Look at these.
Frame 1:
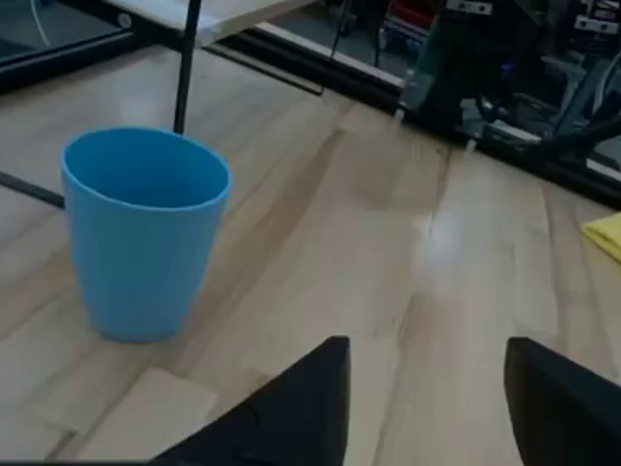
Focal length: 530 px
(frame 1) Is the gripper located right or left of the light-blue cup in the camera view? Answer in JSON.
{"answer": "right"}

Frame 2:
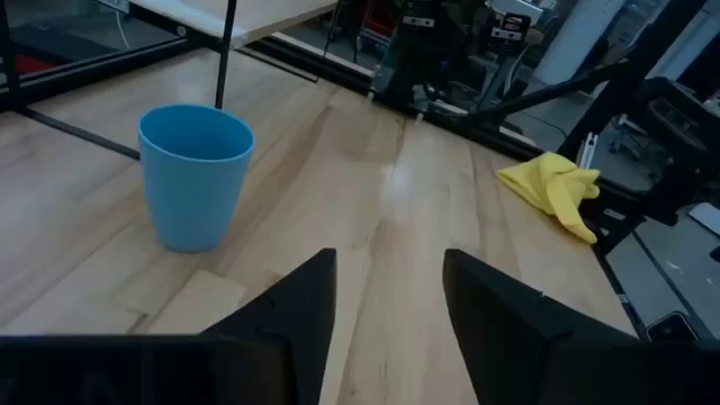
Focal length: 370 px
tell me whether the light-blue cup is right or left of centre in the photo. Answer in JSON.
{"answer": "left"}

